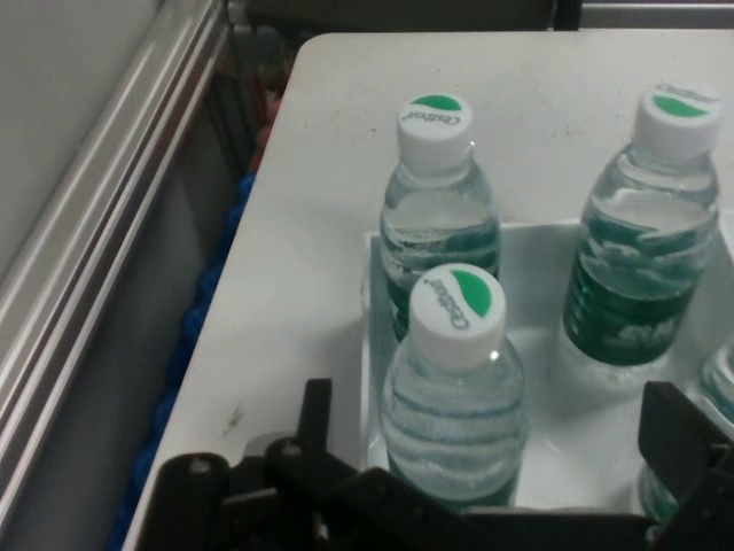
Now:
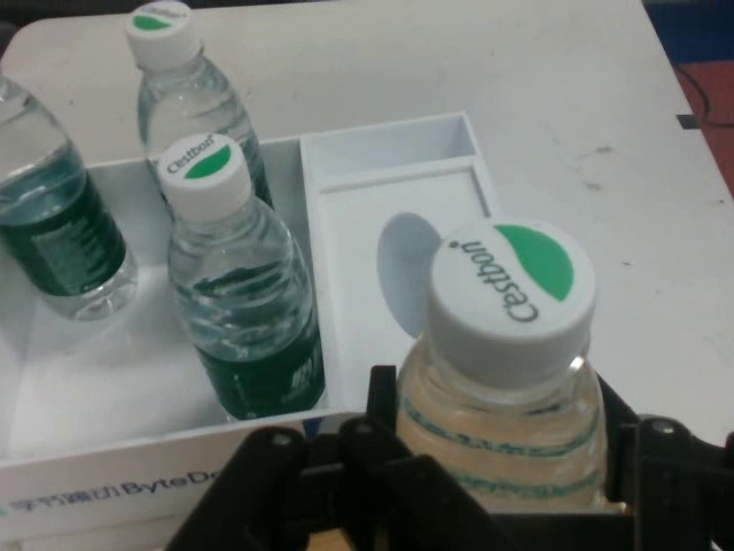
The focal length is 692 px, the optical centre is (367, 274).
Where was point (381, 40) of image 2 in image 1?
[708, 81]
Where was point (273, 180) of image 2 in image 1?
hidden
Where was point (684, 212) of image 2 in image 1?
out of view
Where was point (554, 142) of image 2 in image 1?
out of view
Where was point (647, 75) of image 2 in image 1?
out of view
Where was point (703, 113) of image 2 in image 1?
out of view
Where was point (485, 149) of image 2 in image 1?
out of view
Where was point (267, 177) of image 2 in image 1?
hidden
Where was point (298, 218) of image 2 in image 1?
hidden
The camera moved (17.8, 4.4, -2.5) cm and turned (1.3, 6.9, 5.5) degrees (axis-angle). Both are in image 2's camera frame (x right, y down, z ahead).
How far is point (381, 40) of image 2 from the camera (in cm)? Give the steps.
Same point in image 1: (708, 81)
Lens distortion: small
Without the rotation = (708, 81) rotated by (-1.3, -6.9, -5.5) degrees = (590, 80)
Disparity in x = 590 − 381 = 209 px
Pixels from centre = 590 − 367 = 223 px
Depth = (focal length × move right − pixels from centre × move ahead) / disparity = (692 × 17.8 − 223 × (-2.5)) / 209 = (12317.6 − (-557.5)) / 209 = 12875.1 / 209 = 61.6 cm
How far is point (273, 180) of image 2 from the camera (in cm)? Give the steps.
Same point in image 1: hidden, so can't triangulate
Depth by eye ≈ 44.2 cm
